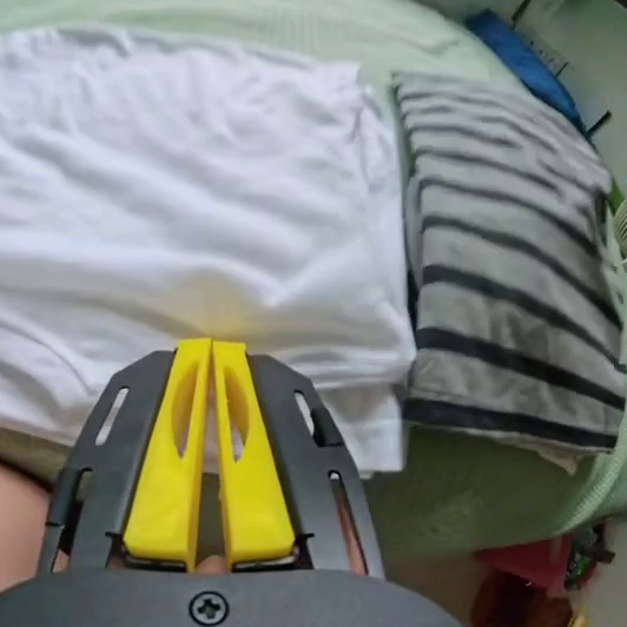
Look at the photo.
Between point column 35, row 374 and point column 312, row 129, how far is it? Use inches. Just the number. 10.4
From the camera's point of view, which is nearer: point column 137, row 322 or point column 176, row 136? point column 137, row 322
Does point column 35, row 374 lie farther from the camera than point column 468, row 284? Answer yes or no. no
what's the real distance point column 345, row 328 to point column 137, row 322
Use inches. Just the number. 4.4
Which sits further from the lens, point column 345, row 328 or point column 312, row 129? point column 312, row 129
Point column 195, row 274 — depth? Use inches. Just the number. 6.9
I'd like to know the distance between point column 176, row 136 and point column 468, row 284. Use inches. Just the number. 8.5
